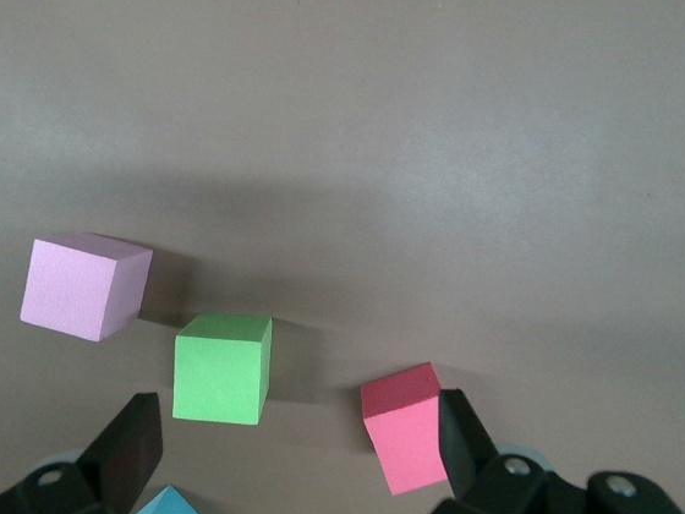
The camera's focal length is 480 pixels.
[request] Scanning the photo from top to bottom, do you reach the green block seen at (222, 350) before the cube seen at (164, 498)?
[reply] Yes
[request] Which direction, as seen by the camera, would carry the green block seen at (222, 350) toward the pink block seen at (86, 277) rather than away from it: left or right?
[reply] Left
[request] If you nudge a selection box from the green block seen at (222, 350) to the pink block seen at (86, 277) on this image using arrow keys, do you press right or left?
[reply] Left
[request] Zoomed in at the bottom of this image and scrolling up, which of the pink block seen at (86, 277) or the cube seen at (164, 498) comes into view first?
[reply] The cube
